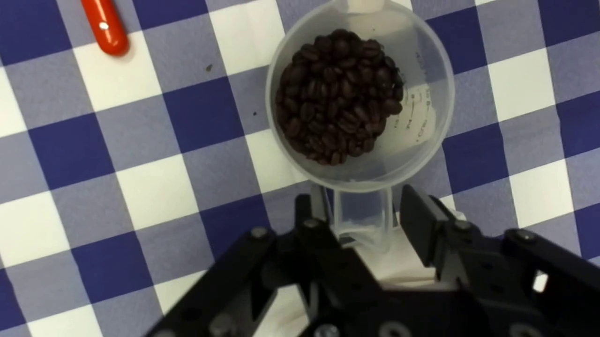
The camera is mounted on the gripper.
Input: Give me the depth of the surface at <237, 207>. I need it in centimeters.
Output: 23.8 cm
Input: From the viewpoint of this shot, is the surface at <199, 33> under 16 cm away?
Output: No
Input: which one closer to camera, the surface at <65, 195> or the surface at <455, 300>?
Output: The surface at <455, 300>
